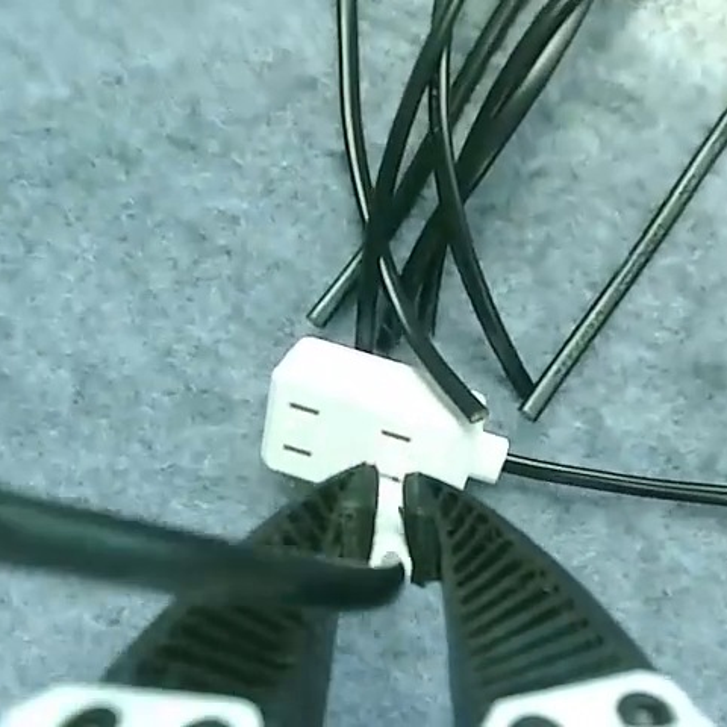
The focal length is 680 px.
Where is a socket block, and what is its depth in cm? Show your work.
Position in the image: (346, 411)
Endpoints: (267, 398), (505, 458)
Size in pixels = sqrt((505 - 267)^2 + (458 - 398)^2) = 245 px
Actual size ≈ 5.6 cm
Depth = focal length * actual size / size in pixels = 680 * 5.6 / 245 = 15.5 cm
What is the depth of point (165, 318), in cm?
18.0
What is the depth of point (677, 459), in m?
0.170
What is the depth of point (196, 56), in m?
0.176
